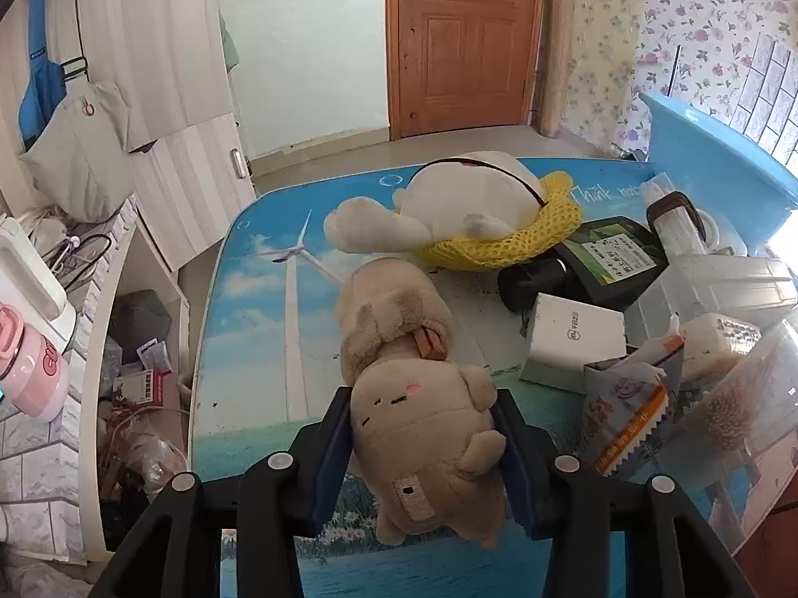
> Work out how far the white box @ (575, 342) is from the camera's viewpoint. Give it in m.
Roughly 0.132 meters.
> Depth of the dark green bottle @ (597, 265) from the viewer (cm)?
Roughly 16.7 centimeters.
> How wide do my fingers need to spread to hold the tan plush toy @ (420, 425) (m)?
Roughly 0.045 meters.
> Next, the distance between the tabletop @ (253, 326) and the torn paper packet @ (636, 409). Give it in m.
Roughly 0.183 meters.
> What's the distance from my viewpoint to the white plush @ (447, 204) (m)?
Roughly 0.143 meters.
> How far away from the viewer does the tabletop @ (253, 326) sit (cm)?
Roughly 17.1 centimeters.
